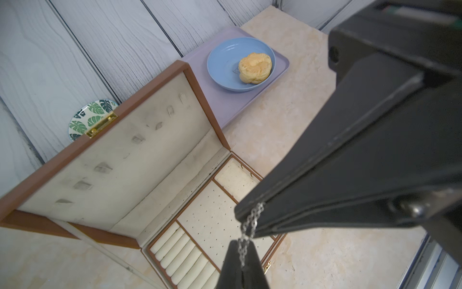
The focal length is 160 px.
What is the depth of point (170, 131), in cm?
23.9
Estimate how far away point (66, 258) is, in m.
0.319
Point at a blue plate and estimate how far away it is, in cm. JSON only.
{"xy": [225, 62], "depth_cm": 50.2}
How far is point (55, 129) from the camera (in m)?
0.375
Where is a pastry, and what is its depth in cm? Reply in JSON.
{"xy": [255, 67], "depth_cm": 43.5}
